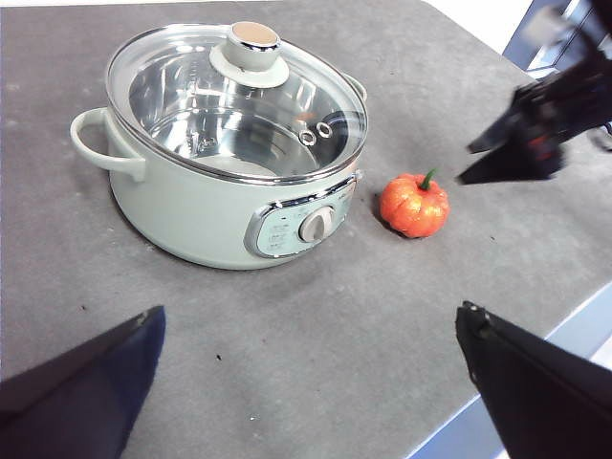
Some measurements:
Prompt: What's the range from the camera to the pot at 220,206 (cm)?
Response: The depth is 34.8cm.

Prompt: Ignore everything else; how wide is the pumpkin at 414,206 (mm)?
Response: My estimate is 81mm.

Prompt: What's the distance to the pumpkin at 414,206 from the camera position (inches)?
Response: About 19.8in from the camera.

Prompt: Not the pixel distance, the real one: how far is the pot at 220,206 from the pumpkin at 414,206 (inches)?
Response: 9.7in or so.

